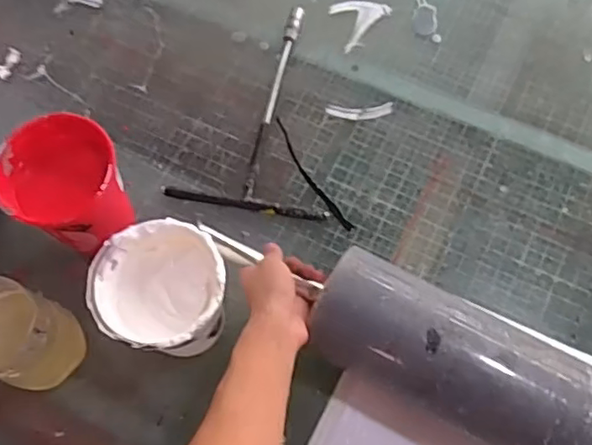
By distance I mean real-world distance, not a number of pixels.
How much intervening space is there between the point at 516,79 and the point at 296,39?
11.12 inches

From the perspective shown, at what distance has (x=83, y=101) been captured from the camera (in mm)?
770

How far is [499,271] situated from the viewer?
679 mm

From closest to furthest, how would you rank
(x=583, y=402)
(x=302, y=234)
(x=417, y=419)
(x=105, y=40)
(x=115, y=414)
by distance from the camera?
(x=583, y=402) → (x=417, y=419) → (x=115, y=414) → (x=302, y=234) → (x=105, y=40)

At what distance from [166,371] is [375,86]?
43.0 centimetres

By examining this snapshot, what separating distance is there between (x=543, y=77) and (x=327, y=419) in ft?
1.653

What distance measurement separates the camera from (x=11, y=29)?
2.691 ft

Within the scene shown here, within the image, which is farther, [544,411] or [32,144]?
[32,144]

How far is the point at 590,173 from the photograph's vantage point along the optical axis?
723mm

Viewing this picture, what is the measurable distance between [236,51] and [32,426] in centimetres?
50.4

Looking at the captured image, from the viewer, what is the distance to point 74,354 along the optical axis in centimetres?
62.6

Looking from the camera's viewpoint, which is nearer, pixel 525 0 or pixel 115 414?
pixel 115 414

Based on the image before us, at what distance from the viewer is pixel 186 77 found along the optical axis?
0.786m

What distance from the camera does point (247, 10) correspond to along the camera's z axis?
819 mm

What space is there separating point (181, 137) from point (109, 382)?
0.301 m

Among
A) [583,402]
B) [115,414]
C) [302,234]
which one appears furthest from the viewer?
[302,234]

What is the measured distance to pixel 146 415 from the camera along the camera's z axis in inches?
24.63

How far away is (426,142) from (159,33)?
372 millimetres

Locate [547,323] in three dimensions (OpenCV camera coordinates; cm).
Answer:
(27.2, 11.0, 65.1)

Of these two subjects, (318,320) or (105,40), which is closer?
(318,320)

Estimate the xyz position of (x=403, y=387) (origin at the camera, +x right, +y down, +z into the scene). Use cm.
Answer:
(9.9, 15.1, 54.9)

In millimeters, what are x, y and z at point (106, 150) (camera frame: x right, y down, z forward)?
(-183, -69, 593)

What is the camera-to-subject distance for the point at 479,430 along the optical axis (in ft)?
1.744
